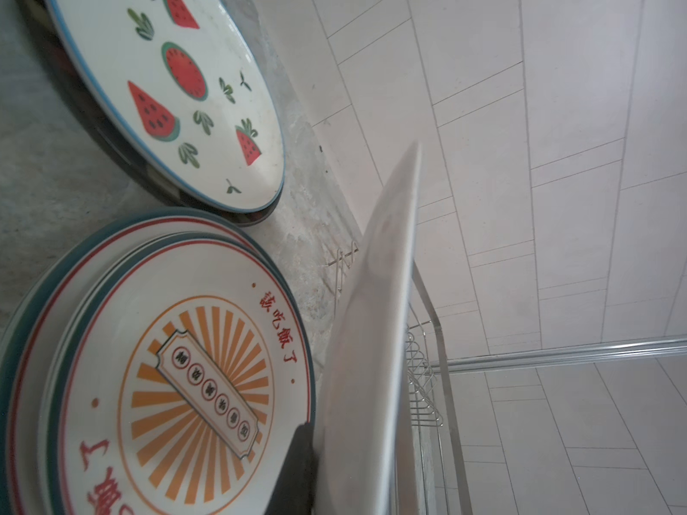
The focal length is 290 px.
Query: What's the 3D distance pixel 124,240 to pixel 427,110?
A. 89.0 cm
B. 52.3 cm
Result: B.
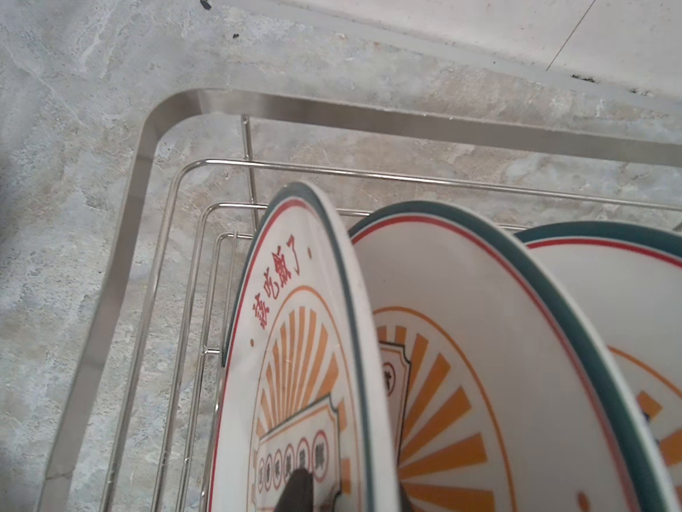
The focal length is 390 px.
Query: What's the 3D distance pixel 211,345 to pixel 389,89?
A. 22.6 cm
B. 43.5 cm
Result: A.
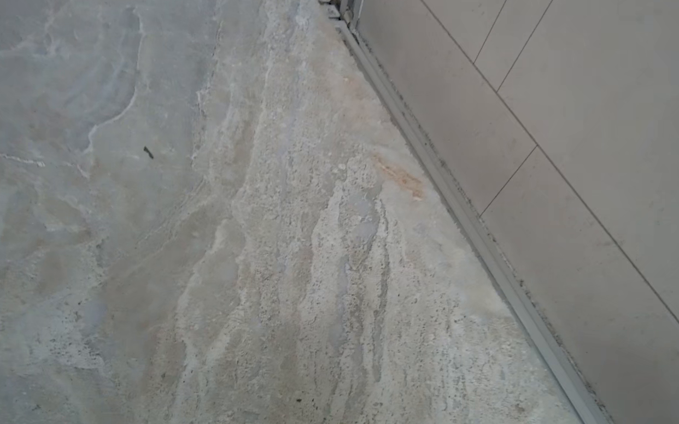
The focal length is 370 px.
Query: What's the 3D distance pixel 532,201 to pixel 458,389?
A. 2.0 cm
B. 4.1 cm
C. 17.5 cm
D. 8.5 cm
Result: C.
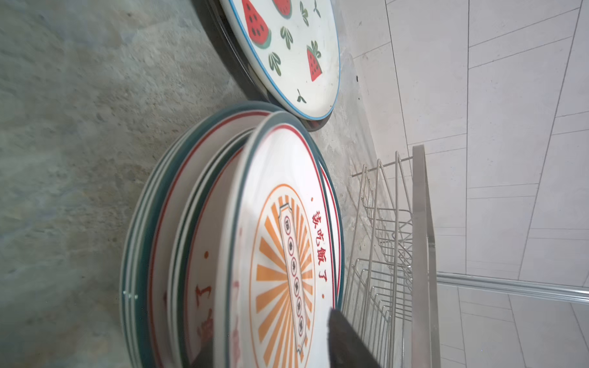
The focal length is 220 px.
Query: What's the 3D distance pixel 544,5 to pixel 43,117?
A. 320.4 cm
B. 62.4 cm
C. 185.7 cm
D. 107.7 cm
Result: B.
